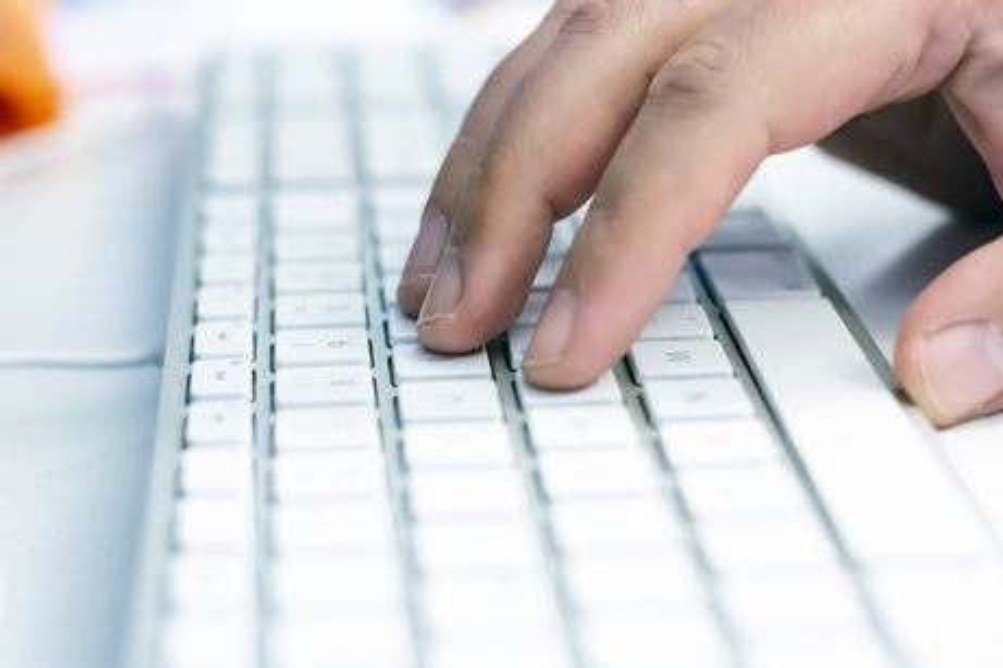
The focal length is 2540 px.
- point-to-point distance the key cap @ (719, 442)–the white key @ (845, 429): 1.9 centimeters
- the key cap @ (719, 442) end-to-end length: 1.6 centimeters
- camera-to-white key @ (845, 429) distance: 35.2 centimeters
